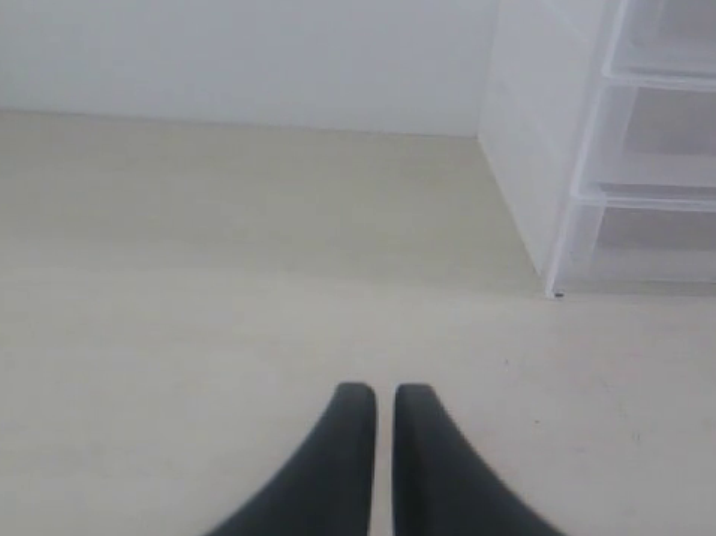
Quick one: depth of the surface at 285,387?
397 millimetres.
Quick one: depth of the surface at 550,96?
487 millimetres.
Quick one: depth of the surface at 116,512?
326 millimetres.
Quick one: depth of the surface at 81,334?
427 millimetres.
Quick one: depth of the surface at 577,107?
434 millimetres.
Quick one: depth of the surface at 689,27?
399 millimetres.
